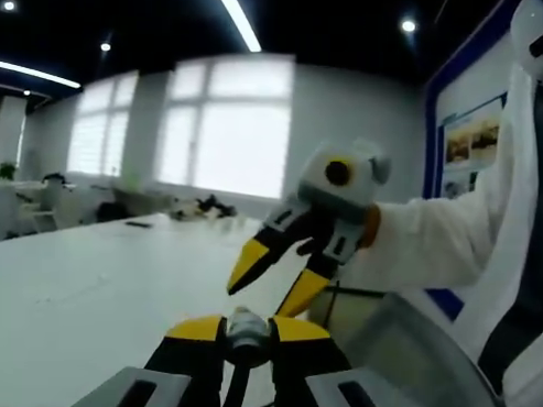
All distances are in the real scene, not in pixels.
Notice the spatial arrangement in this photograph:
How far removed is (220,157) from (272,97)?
2.993 feet

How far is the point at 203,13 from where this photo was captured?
6.187ft

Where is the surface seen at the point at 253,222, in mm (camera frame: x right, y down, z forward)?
(-147, 161, 1951)

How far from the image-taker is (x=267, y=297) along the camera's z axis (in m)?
0.687

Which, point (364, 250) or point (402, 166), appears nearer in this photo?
point (364, 250)

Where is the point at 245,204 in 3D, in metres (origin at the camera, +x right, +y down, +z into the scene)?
(-0.292, 0.005, 2.575)

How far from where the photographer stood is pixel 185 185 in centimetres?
265.0

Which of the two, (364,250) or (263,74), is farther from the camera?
(263,74)

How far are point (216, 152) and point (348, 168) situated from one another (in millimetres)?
2532

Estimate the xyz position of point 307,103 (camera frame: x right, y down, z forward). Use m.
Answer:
(0.415, -1.084, 2.370)

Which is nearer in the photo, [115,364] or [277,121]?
[115,364]

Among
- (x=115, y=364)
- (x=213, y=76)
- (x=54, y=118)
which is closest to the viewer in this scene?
(x=115, y=364)

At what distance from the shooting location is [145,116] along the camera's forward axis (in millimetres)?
2663

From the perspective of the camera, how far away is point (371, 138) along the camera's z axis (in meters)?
2.289

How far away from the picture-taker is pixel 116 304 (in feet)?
1.489

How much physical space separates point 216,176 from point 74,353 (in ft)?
8.007

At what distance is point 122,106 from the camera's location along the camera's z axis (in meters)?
2.701

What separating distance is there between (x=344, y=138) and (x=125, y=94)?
3.079 metres

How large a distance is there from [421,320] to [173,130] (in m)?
2.978

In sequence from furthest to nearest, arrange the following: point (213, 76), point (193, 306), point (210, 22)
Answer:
point (213, 76)
point (210, 22)
point (193, 306)

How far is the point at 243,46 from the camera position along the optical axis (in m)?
2.417

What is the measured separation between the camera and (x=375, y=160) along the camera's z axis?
0.694 feet

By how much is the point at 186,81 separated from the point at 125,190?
1.577 meters
